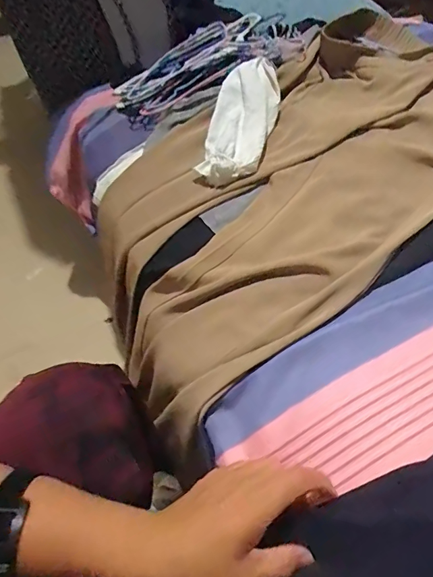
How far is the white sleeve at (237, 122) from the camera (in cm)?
65.2
